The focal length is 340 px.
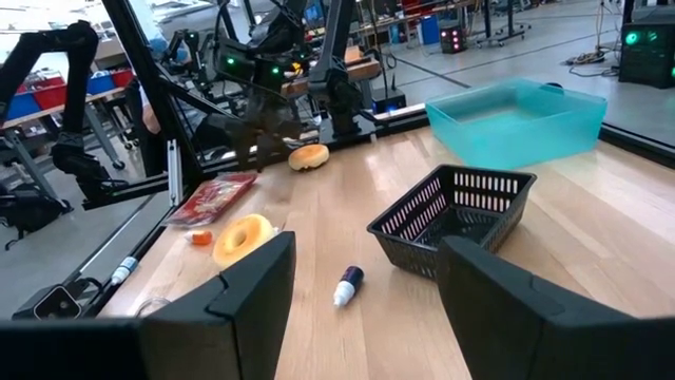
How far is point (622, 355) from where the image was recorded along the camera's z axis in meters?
0.04

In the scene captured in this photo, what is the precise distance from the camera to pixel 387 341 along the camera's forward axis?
0.28m

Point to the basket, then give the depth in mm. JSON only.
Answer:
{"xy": [459, 212], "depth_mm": 415}

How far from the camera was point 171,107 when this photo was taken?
70.8cm

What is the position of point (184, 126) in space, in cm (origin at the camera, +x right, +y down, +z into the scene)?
(-32.9, -13.3, 73.9)

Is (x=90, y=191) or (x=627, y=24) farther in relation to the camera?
(x=627, y=24)

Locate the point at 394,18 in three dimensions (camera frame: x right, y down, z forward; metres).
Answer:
(0.958, -2.730, 5.513)

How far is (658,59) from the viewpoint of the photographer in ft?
8.88

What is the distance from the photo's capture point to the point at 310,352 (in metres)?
0.29

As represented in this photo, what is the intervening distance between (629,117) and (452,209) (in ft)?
9.33

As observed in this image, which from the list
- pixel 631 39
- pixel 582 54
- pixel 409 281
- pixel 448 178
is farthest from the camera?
pixel 582 54

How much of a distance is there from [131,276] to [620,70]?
4011 mm

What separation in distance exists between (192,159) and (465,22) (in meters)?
5.88

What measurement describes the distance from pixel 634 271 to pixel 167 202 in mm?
734

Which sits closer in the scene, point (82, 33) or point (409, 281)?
point (409, 281)

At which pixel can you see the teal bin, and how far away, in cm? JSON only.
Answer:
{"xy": [522, 110], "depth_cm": 64.7}

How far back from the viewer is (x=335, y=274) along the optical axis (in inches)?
14.72

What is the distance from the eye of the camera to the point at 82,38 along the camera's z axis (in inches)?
28.44

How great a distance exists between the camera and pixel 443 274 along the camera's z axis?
0.10 m
